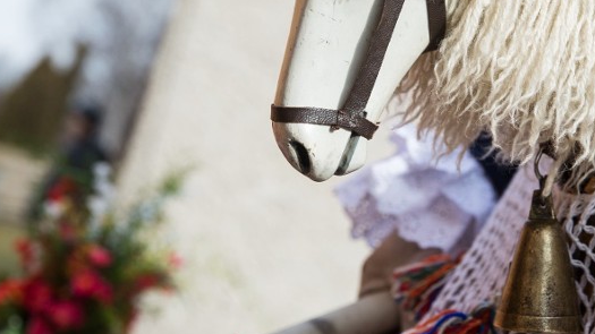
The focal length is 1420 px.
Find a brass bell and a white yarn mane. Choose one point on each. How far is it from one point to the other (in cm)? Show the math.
Brass bell: at (540, 279), depth ≈ 92.2 cm
White yarn mane: at (560, 11), depth ≈ 88.7 cm
Gap across the image ≈ 17.2 cm
Depth gap = 92.2 - 88.7 = 3.5 cm
Distance = sqrt(gap across the image^2 + depth gap^2) = sqrt(17.2^2 + 3.5^2) = 17.6 cm
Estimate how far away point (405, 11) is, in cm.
87.7
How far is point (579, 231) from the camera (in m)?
0.96
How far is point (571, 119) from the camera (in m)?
0.90
